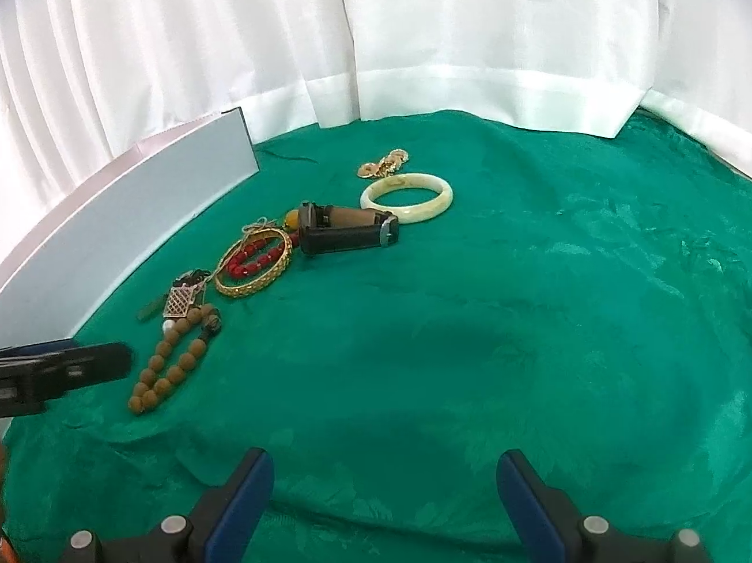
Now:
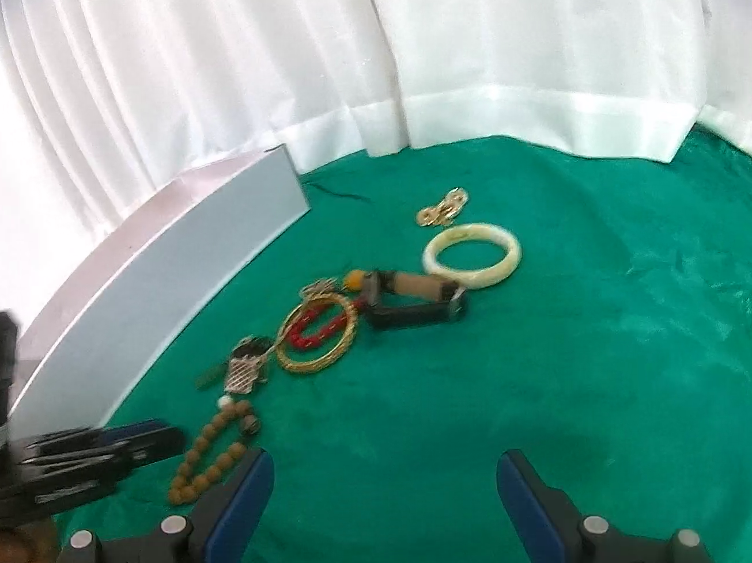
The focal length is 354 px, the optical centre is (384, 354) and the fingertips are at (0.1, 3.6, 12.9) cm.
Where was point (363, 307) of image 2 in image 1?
[298, 236]
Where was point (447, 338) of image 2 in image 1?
[377, 260]
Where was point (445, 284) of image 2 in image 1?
[378, 214]
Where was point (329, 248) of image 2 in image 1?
[274, 199]
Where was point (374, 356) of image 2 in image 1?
[306, 275]
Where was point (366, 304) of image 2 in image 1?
[301, 229]
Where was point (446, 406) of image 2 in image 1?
[373, 313]
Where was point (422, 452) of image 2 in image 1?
[349, 352]
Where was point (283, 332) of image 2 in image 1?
[222, 263]
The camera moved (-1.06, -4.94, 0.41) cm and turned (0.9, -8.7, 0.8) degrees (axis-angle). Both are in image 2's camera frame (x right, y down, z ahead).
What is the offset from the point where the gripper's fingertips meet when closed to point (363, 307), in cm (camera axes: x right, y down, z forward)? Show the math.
In image 1: (298, 236)
Lens distortion: too large to triangulate
Estimated depth ~ 26.1 cm
Right of the camera = (x - centre x) * depth / focal length = (363 - 384) * 26.1 / 354 = -1.5 cm
Down from the camera = (y - centre y) * depth / focal length = (307 - 354) * 26.1 / 354 = -3.5 cm
Offset = (right, down, depth) - fingertips = (-1.5, -3.5, 26.1) - (0.1, 3.6, 12.9) = (-1.6, -7.1, 13.2) cm
Between the fingers? no
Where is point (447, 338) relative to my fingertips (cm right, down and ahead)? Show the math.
In image 1: (377, 260)
Lens distortion: small
With the camera's turn undone = (377, 260) rotated by (-0.9, 8.7, -0.8) degrees = (430, 265)
Shift in y = 265 - 338 = -73 px
Pixels from centre = 265 - 354 = -89 px
Depth = (focal length * move down - pixels from centre * move ahead) / shift = (354 * (-4.94) - (-89) * 0.41) / (-73) = (-1748.76 - (-36.49)) / (-73) = -1712.27 / (-73) = 23.5 cm
Right of the camera = (x - centre x) * depth / focal length = (447 - 384) * 23.5 / 354 = 4.2 cm
Down from the camera = (y - centre y) * depth / focal length = (338 - 354) * 23.5 / 354 = -1.1 cm
Offset = (right, down, depth) - fingertips = (4.2, -1.1, 23.5) - (0.1, 3.6, 12.9) = (4.1, -4.7, 10.6) cm
Between the fingers? no
